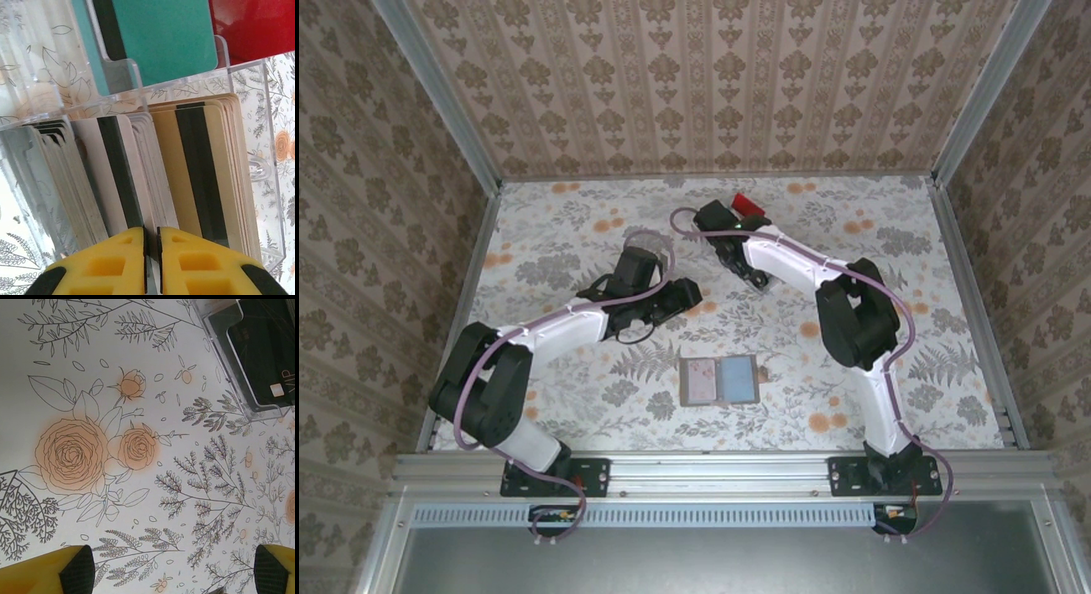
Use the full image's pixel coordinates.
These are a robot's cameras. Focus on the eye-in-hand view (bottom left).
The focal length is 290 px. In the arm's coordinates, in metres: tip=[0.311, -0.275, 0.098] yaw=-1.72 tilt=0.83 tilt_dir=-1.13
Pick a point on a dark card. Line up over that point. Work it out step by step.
Dark card: pixel (273, 357)
Going straight down, the gripper lands at: (72, 515)
Error right in the picture ≈ 0.122 m
Error up in the picture ≈ 0.095 m
Picture right, in the arm's axes = (cos(yaw), sin(yaw)) = (cos(-1.72), sin(-1.72)) = (-0.149, -0.989)
Picture up, in the arm's axes = (-sin(yaw), cos(yaw)) = (0.989, -0.149)
Move = error right × picture right + error up × picture up = 0.122 × (-0.149, -0.989) + 0.095 × (0.989, -0.149) = (0.076, -0.135) m
New position = tip + move = (0.311, -0.275) + (0.076, -0.135) = (0.387, -0.410) m
Distance to move = √(0.076² + (-0.135)²) = 0.155 m
Lined up already (within 0.02 m)? 0.155 ≥ 0.02, so no
